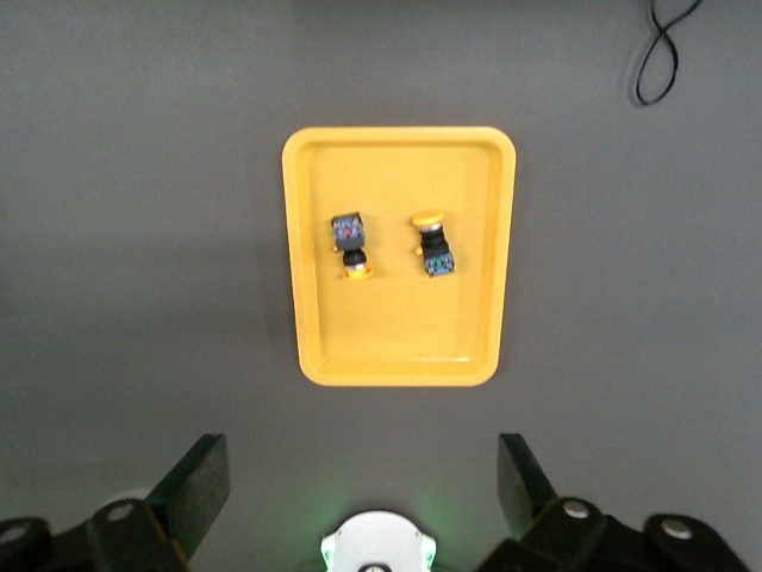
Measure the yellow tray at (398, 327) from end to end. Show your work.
Actual span ~ 33.2 cm
Edge pixels: (399, 128), (399, 385)
Apparent span = 385 - 128 = 257 px
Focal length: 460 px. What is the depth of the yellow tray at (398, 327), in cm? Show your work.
Distance = focal length * actual span / apparent span = 460 * 33.2 / 257 = 59.4 cm
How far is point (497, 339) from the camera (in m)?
0.599
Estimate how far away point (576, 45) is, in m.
0.501
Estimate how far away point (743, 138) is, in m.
0.532
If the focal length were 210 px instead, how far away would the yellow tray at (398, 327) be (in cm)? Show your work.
Distance = focal length * actual span / apparent span = 210 * 33.2 / 257 = 27.1 cm
